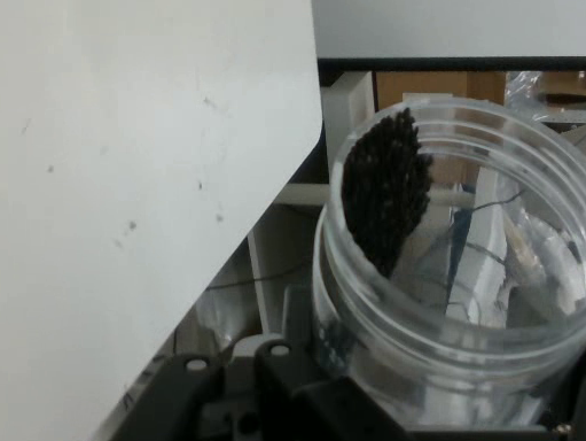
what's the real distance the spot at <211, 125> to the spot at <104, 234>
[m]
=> 0.163 m
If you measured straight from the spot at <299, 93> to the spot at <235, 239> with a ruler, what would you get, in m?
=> 0.207 m
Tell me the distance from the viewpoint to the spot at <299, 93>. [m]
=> 0.772 m
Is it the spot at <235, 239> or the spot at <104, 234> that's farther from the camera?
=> the spot at <235, 239>
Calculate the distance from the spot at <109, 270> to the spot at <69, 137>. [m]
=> 0.098 m
